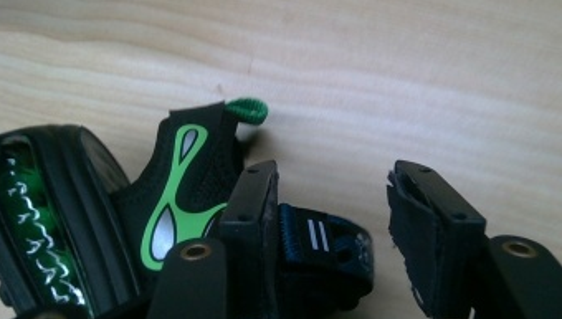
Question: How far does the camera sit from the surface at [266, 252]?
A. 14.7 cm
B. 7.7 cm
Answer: B

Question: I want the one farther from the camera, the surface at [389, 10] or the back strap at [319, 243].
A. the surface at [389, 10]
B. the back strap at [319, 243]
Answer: A

